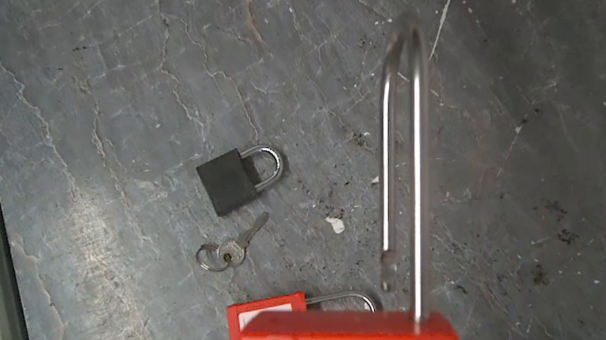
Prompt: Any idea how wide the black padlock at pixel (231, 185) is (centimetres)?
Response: 3.1cm

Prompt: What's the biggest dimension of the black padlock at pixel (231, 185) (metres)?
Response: 0.051m

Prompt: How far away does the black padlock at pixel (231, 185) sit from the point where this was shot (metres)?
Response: 0.288m

